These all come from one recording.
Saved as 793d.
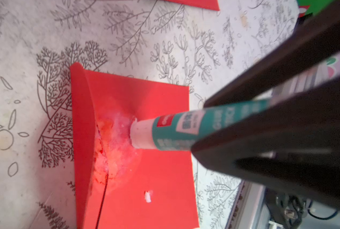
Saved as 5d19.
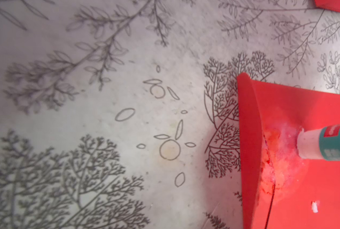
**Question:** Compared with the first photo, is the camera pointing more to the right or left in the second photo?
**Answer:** Left.

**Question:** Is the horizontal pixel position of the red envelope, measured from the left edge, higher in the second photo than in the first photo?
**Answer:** Yes.

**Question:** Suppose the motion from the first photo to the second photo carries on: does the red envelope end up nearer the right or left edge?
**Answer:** Right.

